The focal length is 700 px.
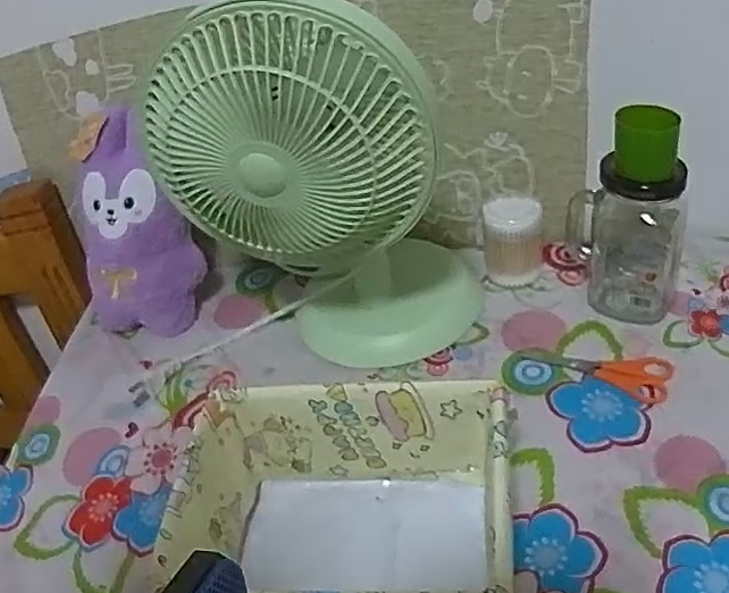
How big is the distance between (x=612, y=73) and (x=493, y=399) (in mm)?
361

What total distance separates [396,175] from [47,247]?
0.471m

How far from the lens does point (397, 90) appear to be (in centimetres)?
41.9

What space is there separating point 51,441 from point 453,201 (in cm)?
46.0

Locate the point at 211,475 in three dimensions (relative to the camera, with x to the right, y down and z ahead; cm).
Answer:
(-10.3, 11.3, 44.1)

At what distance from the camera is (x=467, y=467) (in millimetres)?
466

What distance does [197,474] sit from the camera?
16.73 inches

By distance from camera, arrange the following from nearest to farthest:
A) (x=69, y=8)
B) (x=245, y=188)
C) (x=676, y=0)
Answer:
(x=245, y=188) < (x=676, y=0) < (x=69, y=8)

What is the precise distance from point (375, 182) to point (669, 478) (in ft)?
0.959

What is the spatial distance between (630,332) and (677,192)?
138 millimetres

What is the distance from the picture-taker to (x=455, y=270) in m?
0.660

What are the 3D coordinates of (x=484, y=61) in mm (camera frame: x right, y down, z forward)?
(103, -218, 615)

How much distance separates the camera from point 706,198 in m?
0.666

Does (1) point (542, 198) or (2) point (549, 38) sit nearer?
(2) point (549, 38)

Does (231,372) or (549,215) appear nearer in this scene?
(231,372)

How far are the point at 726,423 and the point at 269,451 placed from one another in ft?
1.138

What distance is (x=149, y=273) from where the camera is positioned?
2.161 ft

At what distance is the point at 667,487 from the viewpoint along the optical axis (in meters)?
0.448

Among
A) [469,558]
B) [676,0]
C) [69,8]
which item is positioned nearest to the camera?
[469,558]

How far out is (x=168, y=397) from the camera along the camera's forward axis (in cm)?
62.3

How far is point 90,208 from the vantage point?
0.658 m

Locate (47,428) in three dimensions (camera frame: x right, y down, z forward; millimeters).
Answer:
(-311, 116, 618)

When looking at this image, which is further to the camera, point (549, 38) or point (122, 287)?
point (122, 287)
